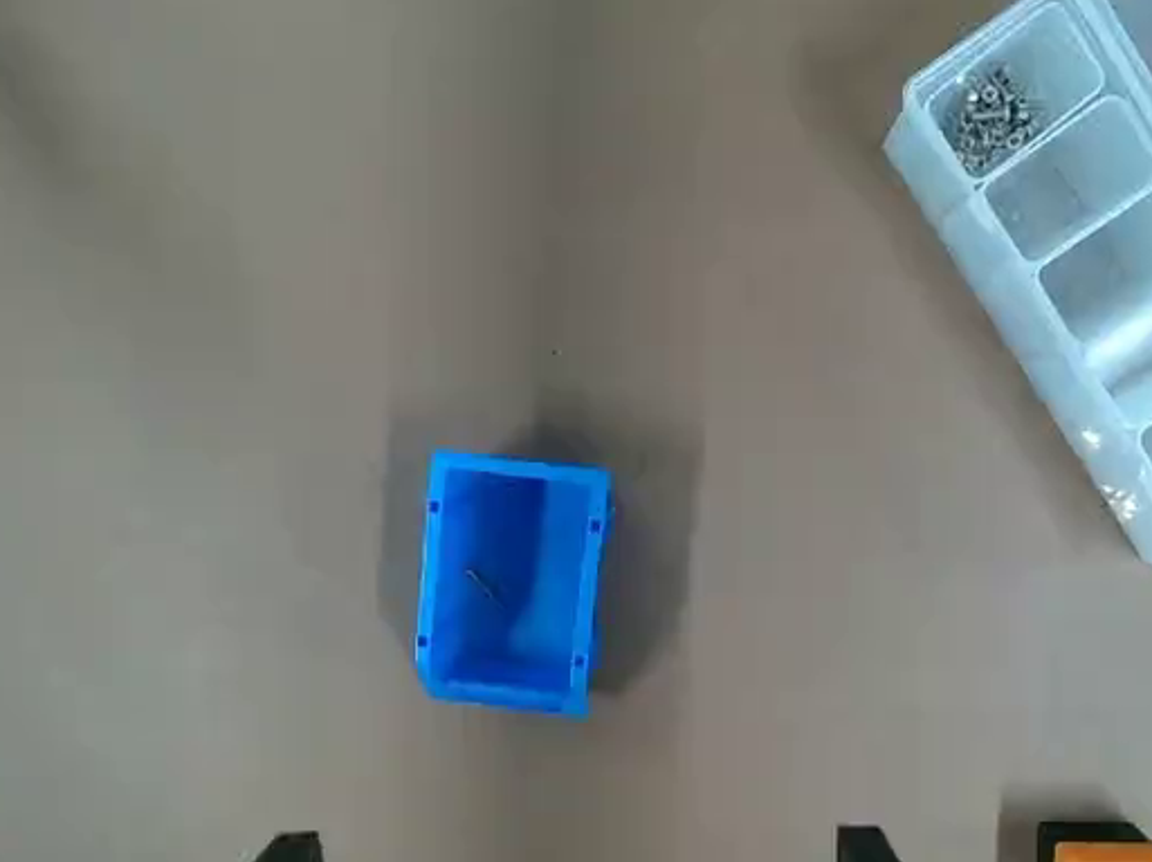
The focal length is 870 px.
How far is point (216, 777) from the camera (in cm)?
66.8
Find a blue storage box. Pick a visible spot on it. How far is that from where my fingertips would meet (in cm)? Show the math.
Where the fingertips would meet: pixel (588, 833), depth: about 15.6 cm
Blue storage box: pixel (515, 530), depth: about 62.3 cm
Ahead = object depth - fingertip depth = 62.3 - 15.6 = 46.7 cm
Right of the fingertips: about -7.8 cm
Down from the fingertips: about -5.3 cm
Straight-line distance = sqrt(ahead^2 + right^2 + down^2) = sqrt(46.7^2 + (-7.8)^2 + (-5.3)^2) = 47.6 cm
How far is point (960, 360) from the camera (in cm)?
58.6
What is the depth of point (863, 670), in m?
0.62
